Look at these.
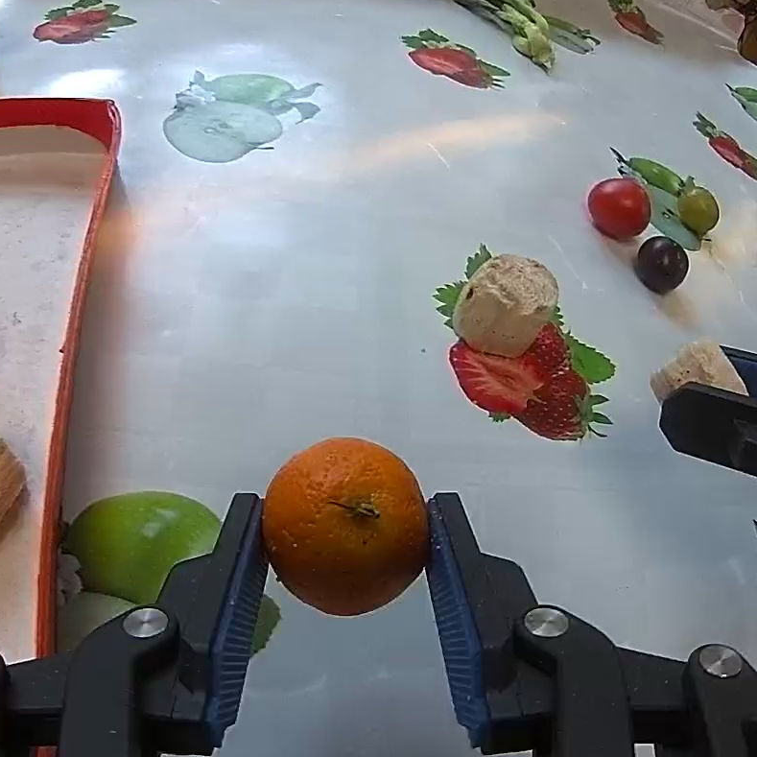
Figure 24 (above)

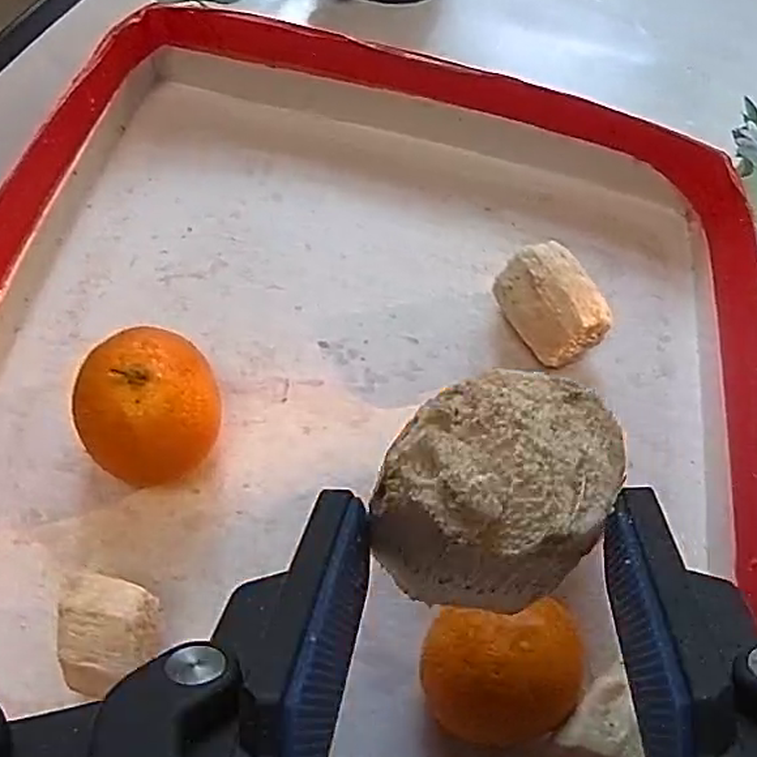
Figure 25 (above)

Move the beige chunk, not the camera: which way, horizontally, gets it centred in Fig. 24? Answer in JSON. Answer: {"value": "left"}
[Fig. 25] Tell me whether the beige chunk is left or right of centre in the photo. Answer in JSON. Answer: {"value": "right"}
